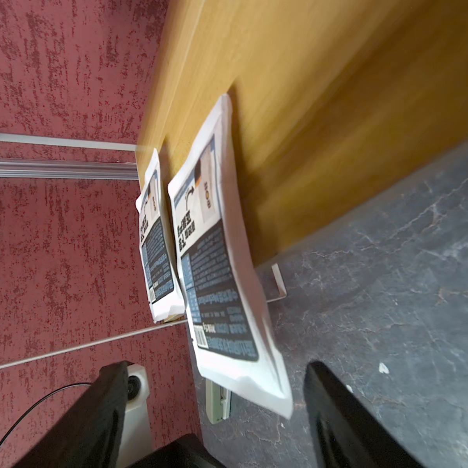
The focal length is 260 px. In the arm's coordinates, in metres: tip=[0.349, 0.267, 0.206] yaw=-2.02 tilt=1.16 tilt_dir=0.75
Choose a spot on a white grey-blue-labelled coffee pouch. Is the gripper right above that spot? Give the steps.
White grey-blue-labelled coffee pouch: pixel (238, 356)
Where the gripper would land: (257, 365)
Gap right in the image ≈ -0.013 m
Gap up in the image ≈ -0.004 m
Image right, in the arm's axes = (cos(yaw), sin(yaw)) = (cos(-2.02), sin(-2.02)) = (-0.434, -0.901)
Image up, in the arm's axes = (-sin(yaw), cos(yaw)) = (0.901, -0.434)
Move = gap right · image right + gap up · image up = -0.013 · (-0.434, -0.901) + (-0.004) · (0.901, -0.434) = (0.002, 0.013) m
Target = tip + move = (0.349, 0.267) + (0.002, 0.013) = (0.351, 0.280) m
Distance to move = √(0.002² + 0.013²) = 0.013 m
Lined up (within 0.02 m)? 0.013 < 0.02, so yes
